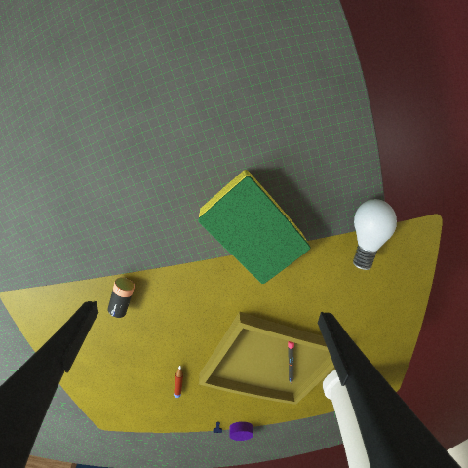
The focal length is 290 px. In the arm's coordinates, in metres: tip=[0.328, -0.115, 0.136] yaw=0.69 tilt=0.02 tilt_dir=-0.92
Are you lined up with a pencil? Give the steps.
Pencil: at (291, 361)
Where the gripper would land: (215, 171)
Error right in the image ~ 0.128 m
Error up in the image ~ -0.277 m
Image right, in the arm's axes = (cos(yaw), sin(yaw)) = (cos(0.69), sin(0.69)) = (0.771, 0.637)
Image up, in the arm's axes = (-sin(yaw), cos(yaw)) = (-0.637, 0.771)
Move = error right * image right + error up * image up = 0.128 * (0.771, 0.637) + (-0.277) * (-0.637, 0.771) = (0.275, -0.132) m
Target = tip + move = (0.328, -0.115) + (0.275, -0.132) = (0.603, -0.247) m
Length of the move = sqrt(0.275**2 + (-0.132)**2) = 0.305 m
Lined up (within 0.02 m)? 0.305 >= 0.02, so no
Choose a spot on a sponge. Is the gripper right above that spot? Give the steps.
Sponge: at (253, 227)
Where the gripper would land: (215, 171)
Error right in the image ~ 0.040 m
Error up in the image ~ -0.047 m
Image right, in the arm's axes = (cos(yaw), sin(yaw)) = (cos(0.69), sin(0.69)) = (0.771, 0.637)
Image up, in the arm's axes = (-sin(yaw), cos(yaw)) = (-0.637, 0.771)
Move = error right * image right + error up * image up = 0.040 * (0.771, 0.637) + (-0.047) * (-0.637, 0.771) = (0.061, -0.011) m
Target = tip + move = (0.328, -0.115) + (0.061, -0.011) = (0.389, -0.126) m
Length of the move = sqrt(0.061**2 + (-0.011)**2) = 0.062 m
Lined up (within 0.02 m)? 0.062 >= 0.02, so no
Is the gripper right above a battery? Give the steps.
Battery: at (120, 296)
Where the gripper would land: (215, 171)
Error right in the image ~ -0.112 m
Error up in the image ~ -0.153 m
Image right, in the arm's axes = (cos(yaw), sin(yaw)) = (cos(0.69), sin(0.69)) = (0.771, 0.637)
Image up, in the arm's axes = (-sin(yaw), cos(yaw)) = (-0.637, 0.771)
Move = error right * image right + error up * image up = -0.112 * (0.771, 0.637) + (-0.153) * (-0.637, 0.771) = (0.011, -0.189) m
Target = tip + move = (0.328, -0.115) + (0.011, -0.189) = (0.339, -0.304) m
Length of the move = sqrt(0.011**2 + (-0.189)**2) = 0.189 m
Lined up (within 0.02 m)? 0.189 >= 0.02, so no
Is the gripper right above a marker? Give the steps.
Marker: at (178, 382)
Where the gripper would land: (215, 171)
Error right in the image ~ -0.045 m
Error up in the image ~ -0.337 m
Image right, in the arm's axes = (cos(yaw), sin(yaw)) = (cos(0.69), sin(0.69)) = (0.771, 0.637)
Image up, in the arm's axes = (-sin(yaw), cos(yaw)) = (-0.637, 0.771)
Move = error right * image right + error up * image up = -0.045 * (0.771, 0.637) + (-0.337) * (-0.637, 0.771) = (0.180, -0.288) m
Target = tip + move = (0.328, -0.115) + (0.180, -0.288) = (0.508, -0.403) m
Length of the move = sqrt(0.180**2 + (-0.288)**2) = 0.340 m
Lined up (within 0.02 m)? 0.340 >= 0.02, so no
